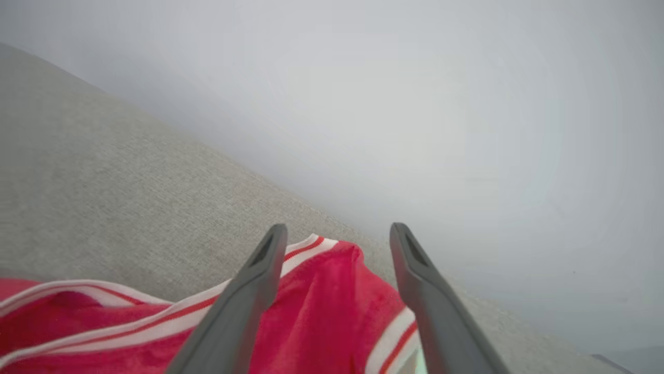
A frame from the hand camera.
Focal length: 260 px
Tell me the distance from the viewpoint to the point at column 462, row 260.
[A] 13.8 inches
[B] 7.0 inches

[A]

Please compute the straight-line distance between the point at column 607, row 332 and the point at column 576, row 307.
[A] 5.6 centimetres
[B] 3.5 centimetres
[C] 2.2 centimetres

[A]

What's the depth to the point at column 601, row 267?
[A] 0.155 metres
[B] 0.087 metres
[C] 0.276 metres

[C]

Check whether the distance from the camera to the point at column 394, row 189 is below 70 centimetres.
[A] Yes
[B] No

[A]

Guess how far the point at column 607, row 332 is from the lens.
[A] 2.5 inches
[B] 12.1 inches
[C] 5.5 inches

[B]

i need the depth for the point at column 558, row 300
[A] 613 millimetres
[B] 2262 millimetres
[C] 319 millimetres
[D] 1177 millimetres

[C]

